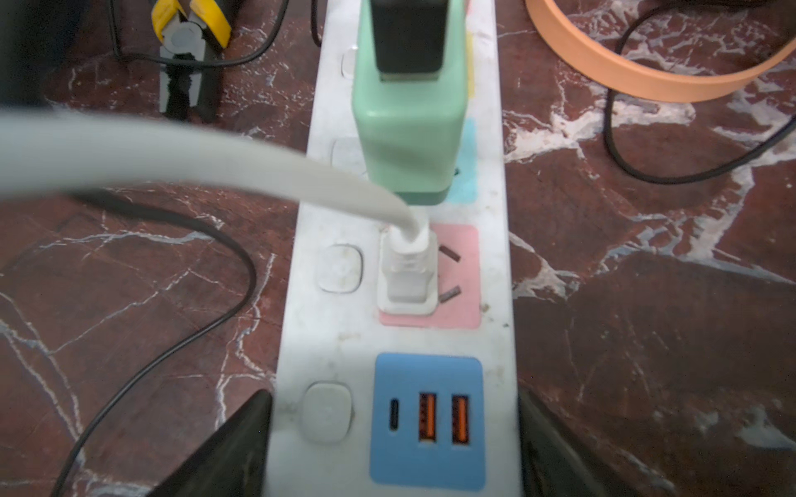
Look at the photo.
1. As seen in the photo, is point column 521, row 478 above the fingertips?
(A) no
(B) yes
A
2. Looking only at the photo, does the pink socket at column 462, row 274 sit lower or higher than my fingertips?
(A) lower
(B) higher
B
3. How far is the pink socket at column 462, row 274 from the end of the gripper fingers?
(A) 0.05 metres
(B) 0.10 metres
A
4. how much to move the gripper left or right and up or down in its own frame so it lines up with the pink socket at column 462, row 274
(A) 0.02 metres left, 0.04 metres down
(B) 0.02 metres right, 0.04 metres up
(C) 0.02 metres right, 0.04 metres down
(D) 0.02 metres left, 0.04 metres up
B
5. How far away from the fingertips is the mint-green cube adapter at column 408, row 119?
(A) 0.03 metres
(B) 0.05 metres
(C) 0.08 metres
C
